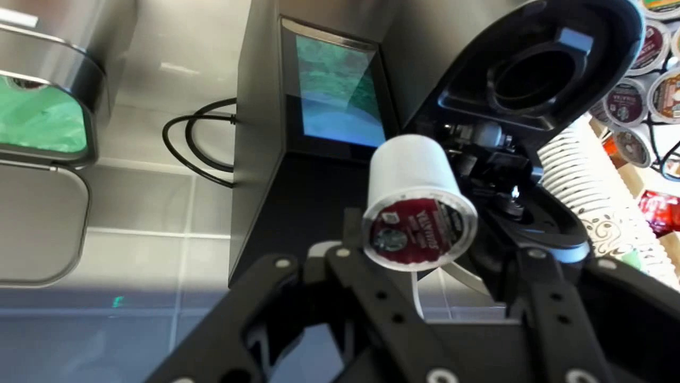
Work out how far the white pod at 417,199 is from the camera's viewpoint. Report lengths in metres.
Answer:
roughly 0.146 m
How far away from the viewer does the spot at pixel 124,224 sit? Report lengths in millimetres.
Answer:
roughly 485 mm
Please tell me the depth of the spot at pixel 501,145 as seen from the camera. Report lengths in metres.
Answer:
roughly 0.275 m
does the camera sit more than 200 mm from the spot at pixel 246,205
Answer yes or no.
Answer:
yes
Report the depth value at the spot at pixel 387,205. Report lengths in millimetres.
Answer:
roughly 148 mm
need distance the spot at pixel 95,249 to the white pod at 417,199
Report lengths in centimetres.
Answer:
roughly 44.7 cm
